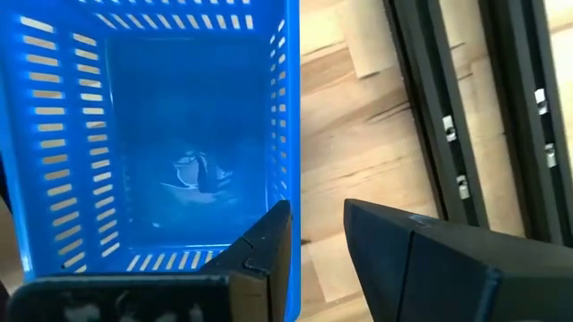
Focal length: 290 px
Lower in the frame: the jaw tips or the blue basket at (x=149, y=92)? the jaw tips
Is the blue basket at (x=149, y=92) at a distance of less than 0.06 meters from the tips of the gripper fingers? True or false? false
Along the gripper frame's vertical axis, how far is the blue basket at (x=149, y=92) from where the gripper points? up: 0.034 meters
